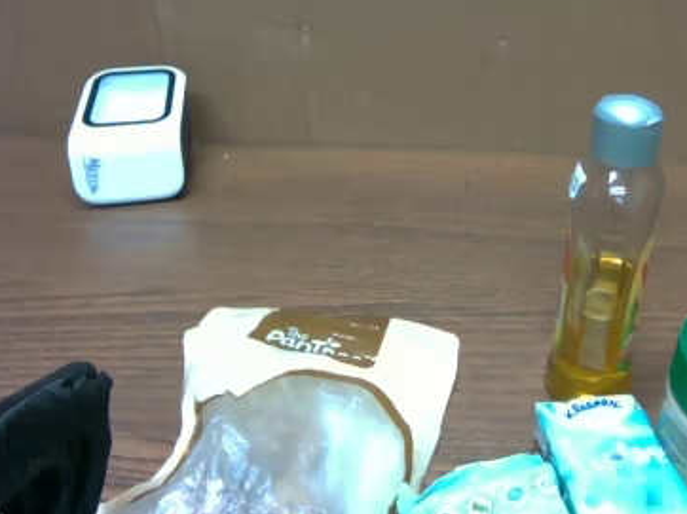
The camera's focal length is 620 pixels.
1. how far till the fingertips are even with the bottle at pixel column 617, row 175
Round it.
18 cm ahead.
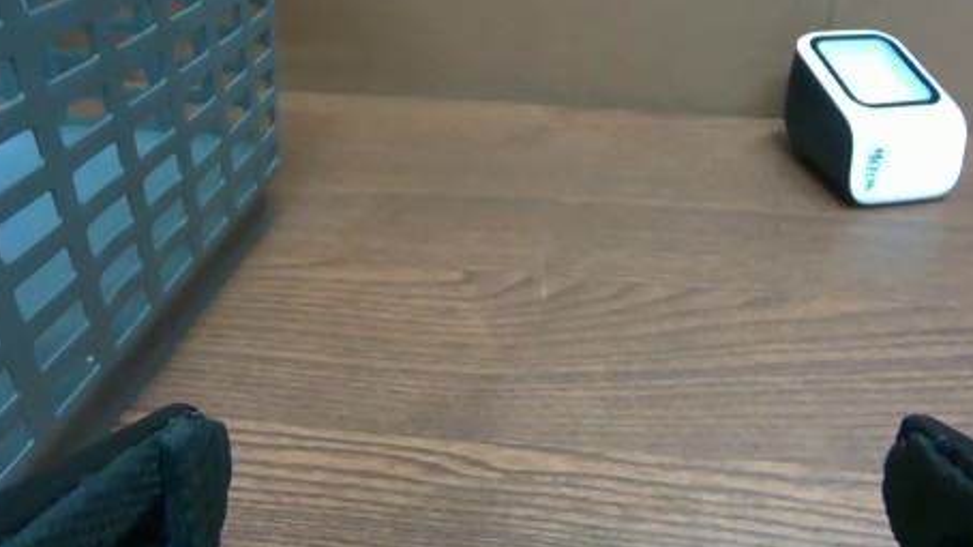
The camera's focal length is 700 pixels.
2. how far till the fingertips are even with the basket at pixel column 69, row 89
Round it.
15 cm ahead.
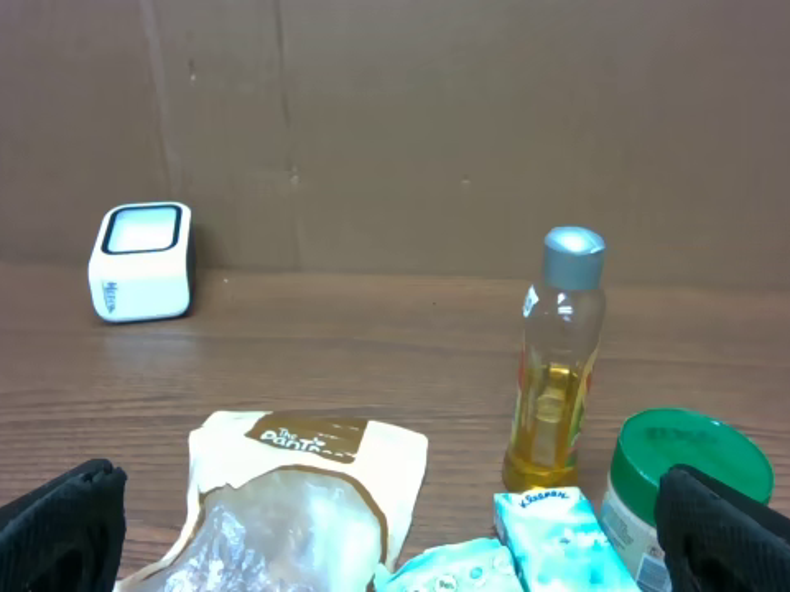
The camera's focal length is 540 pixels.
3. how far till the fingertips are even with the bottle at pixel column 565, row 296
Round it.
18 cm ahead.
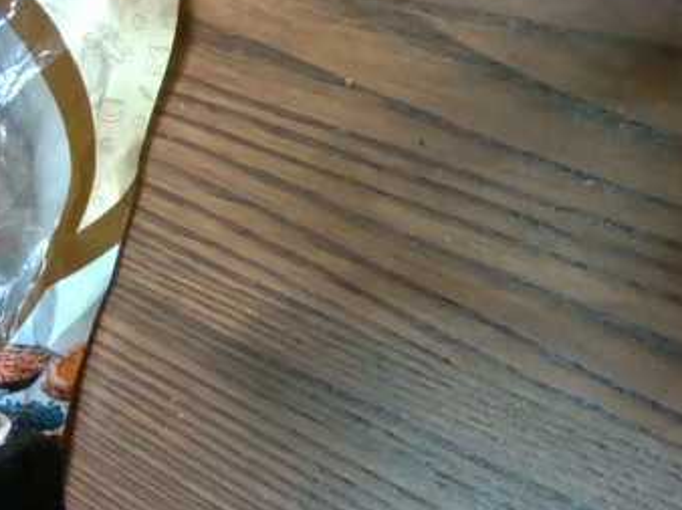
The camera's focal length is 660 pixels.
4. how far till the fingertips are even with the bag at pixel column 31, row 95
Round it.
6 cm ahead.
